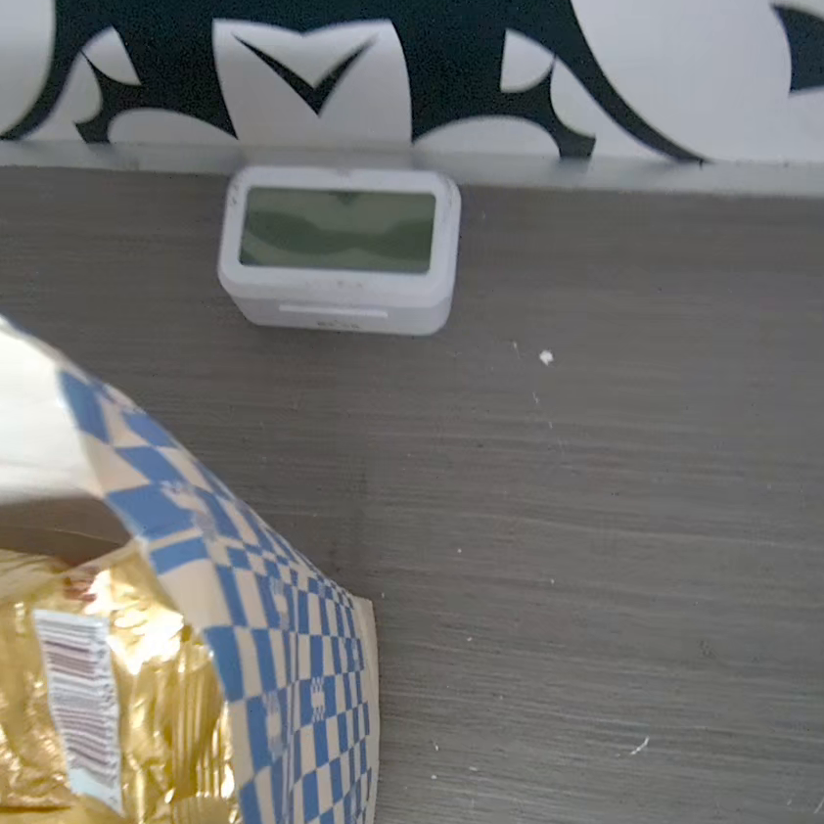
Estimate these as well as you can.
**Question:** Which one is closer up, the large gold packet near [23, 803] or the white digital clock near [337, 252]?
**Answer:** large gold packet

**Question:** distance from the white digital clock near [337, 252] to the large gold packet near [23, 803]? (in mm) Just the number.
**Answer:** 290

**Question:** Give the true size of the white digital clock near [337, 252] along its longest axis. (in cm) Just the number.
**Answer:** 13.1

